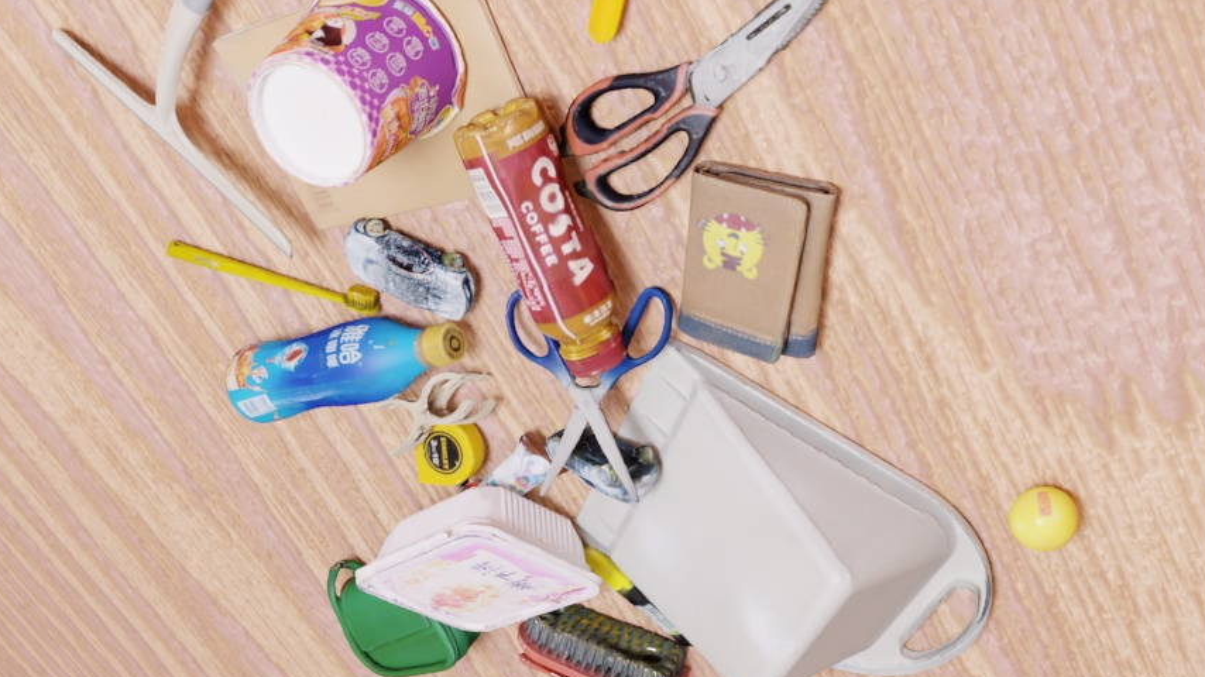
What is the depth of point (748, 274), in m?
0.770
